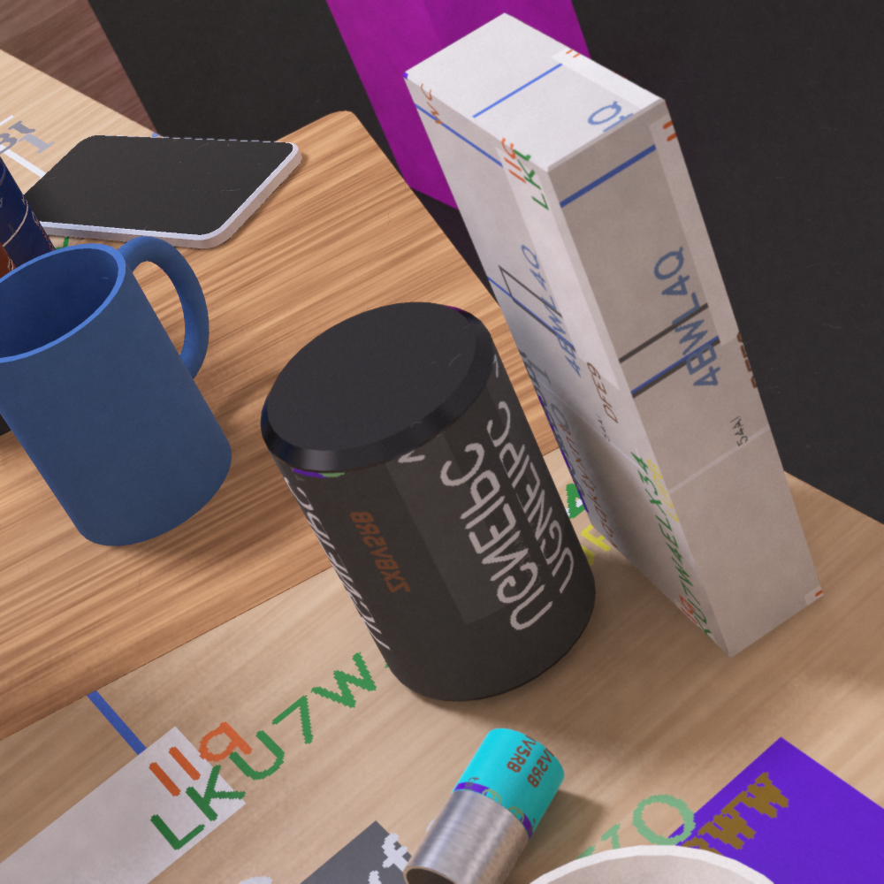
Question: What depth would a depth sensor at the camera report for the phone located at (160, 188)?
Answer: roughly 89.8 centimetres

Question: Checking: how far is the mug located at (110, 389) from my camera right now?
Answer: roughly 65.8 centimetres

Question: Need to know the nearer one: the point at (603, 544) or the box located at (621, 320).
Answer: the box located at (621, 320)

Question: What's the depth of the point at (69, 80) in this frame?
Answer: roughly 257.3 centimetres

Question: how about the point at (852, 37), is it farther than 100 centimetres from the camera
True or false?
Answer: true

